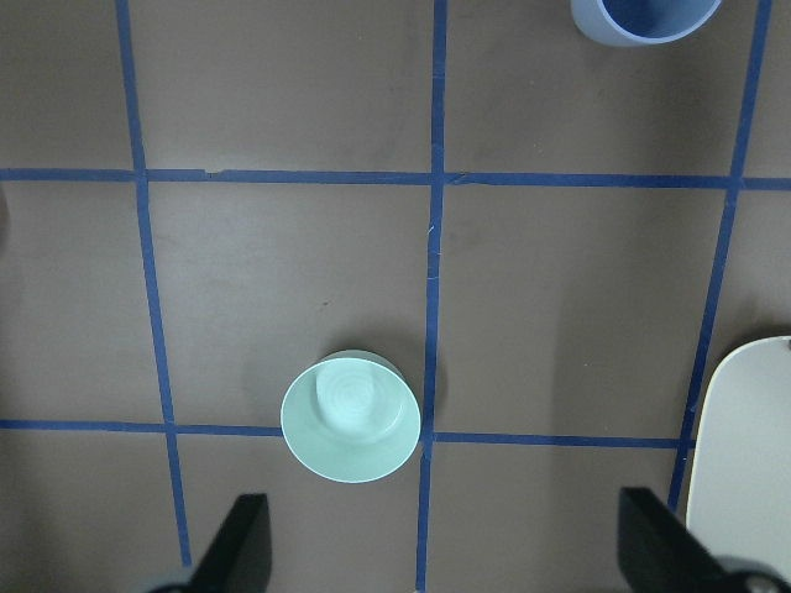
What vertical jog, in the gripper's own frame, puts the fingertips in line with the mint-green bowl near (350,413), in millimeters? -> down by 86
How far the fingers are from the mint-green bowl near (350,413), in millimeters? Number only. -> 376
